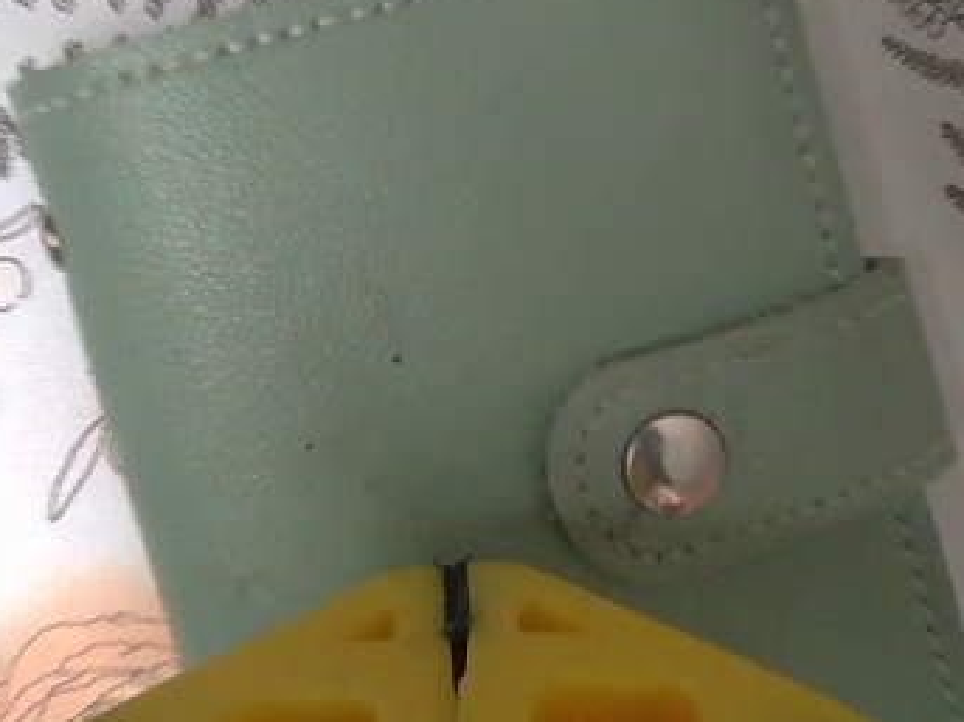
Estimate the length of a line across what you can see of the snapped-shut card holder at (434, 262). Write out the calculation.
Physical size ≈ 8.1 cm
Opposite edges: (151, 557), (925, 342)
Size in pixels = √((925 - 151)² + (557 - 342)²) = 803 px
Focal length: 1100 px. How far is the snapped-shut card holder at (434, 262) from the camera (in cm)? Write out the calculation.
Depth = focal length · physical size / size in pixels = 1100 · 8.1 / 803 = 11.1 cm
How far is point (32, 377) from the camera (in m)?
0.120
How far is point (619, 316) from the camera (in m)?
0.108
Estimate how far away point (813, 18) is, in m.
0.125
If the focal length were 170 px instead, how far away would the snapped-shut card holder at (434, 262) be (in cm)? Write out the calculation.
Depth = focal length · physical size / size in pixels = 170 · 8.1 / 803 = 1.7 cm
